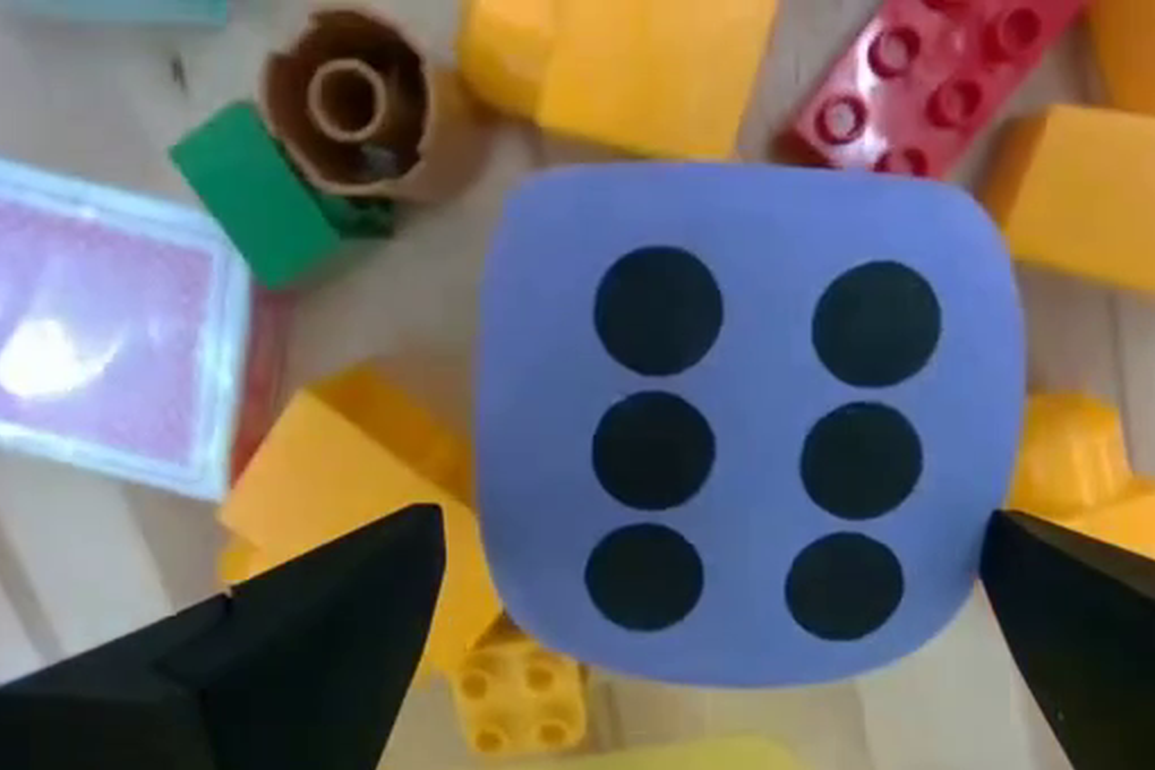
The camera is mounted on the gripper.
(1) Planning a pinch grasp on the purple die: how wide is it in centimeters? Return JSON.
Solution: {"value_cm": 7.6}
